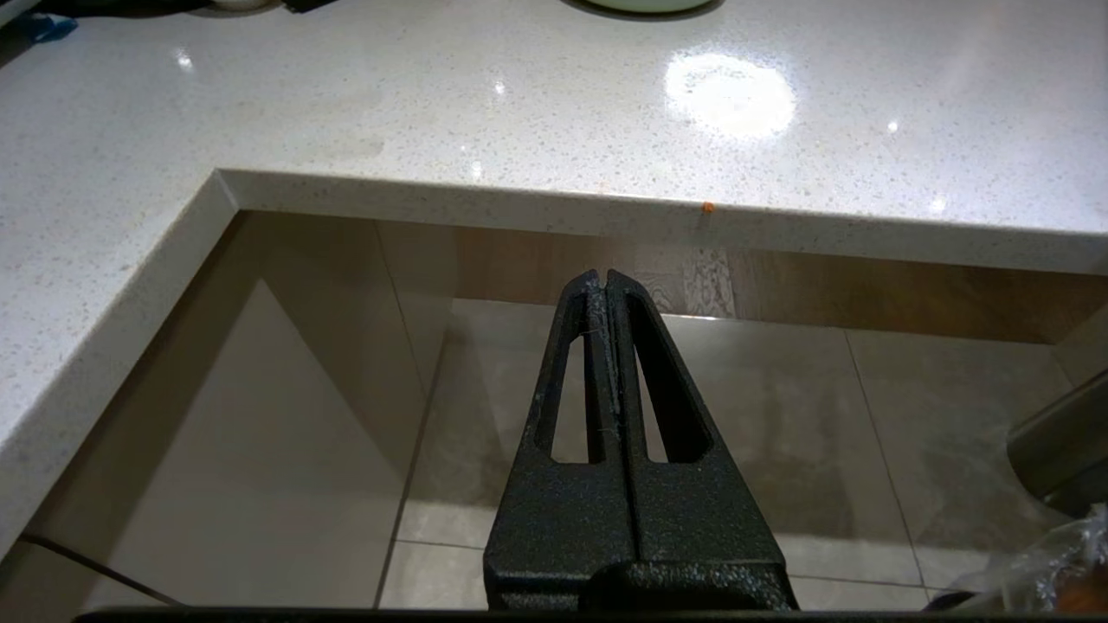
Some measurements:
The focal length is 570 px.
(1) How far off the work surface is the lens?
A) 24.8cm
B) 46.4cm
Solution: A
